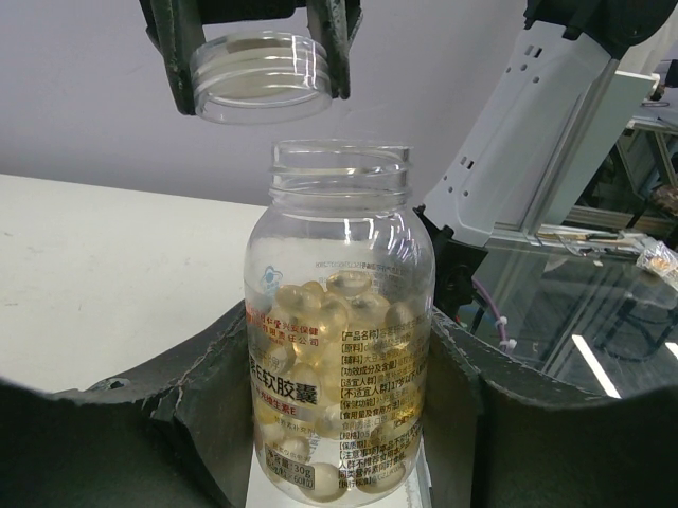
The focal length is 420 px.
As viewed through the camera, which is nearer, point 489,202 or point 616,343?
point 489,202

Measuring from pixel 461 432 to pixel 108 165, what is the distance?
30.68 inches

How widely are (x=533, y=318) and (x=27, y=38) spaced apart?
827 millimetres

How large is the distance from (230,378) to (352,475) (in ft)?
0.133

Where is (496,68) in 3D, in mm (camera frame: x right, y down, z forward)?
(242, -294, 636)

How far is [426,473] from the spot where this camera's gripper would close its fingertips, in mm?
276

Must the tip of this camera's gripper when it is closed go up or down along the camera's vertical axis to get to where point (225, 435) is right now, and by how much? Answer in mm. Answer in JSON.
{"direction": "down", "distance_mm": 22}

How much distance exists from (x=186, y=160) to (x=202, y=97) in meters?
0.648

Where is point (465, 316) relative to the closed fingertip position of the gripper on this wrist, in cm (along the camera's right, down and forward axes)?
(16.1, 5.7, 37.9)

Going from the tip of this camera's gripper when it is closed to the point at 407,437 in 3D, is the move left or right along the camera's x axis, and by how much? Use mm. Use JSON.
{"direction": "right", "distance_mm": 18}

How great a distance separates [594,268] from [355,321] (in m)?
0.738

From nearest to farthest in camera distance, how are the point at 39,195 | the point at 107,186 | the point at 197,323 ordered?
1. the point at 197,323
2. the point at 39,195
3. the point at 107,186

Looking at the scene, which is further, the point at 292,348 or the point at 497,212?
the point at 497,212

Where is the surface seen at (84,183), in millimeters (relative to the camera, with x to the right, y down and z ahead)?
(-449, -131, 723)

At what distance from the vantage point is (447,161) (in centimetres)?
71.9

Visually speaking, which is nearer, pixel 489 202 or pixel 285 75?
pixel 285 75

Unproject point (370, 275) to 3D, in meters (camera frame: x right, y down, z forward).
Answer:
(0.007, 0.004, 0.095)

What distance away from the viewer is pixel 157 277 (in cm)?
51.3

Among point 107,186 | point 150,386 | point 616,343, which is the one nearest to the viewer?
point 150,386

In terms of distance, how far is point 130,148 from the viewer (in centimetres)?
69.4

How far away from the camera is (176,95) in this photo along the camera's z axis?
0.376 feet

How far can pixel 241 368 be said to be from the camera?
0.346 feet

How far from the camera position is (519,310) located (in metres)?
0.572

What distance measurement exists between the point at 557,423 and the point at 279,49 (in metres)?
0.100

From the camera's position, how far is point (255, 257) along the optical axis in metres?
0.103

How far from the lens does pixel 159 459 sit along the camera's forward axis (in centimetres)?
6.2

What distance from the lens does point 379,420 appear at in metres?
0.103
